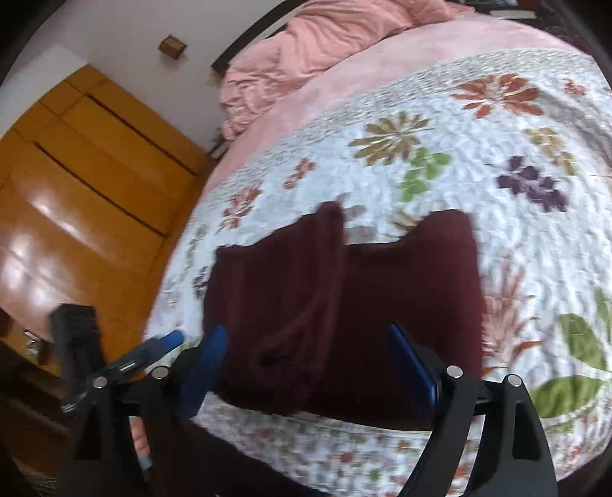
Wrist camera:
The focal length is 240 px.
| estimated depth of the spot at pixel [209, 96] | 5 ft |
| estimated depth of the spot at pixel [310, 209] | 1 ft |
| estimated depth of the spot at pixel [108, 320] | 4 ft |
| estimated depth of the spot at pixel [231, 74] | 3 ft |
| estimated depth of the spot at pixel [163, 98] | 5 ft |
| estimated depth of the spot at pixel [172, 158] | 6 ft |
